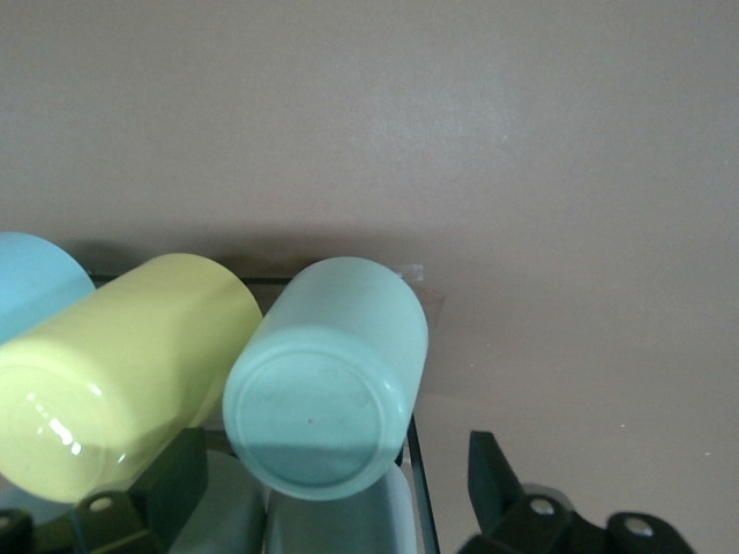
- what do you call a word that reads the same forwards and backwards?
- it's called a palindrome.
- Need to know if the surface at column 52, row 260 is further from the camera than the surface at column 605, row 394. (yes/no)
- No
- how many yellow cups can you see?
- just one
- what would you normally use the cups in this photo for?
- drinking from
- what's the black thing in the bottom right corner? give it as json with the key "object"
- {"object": "gripper finger"}
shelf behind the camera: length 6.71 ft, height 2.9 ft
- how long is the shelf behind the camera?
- 6.71 ft
